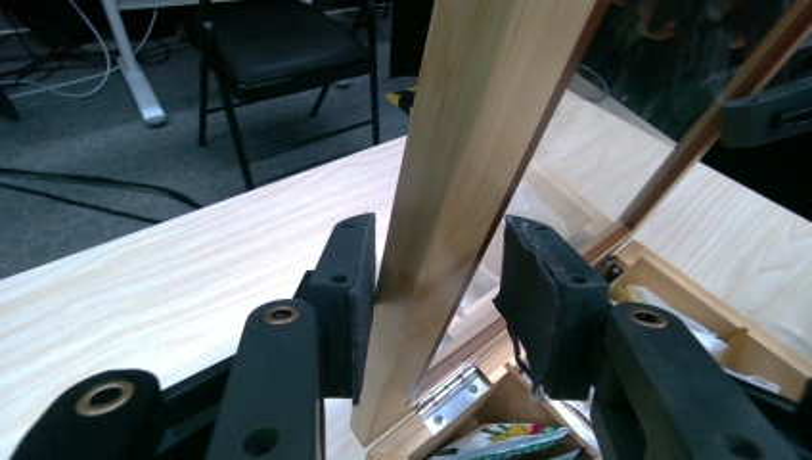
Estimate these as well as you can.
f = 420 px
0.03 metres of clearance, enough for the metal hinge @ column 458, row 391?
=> yes
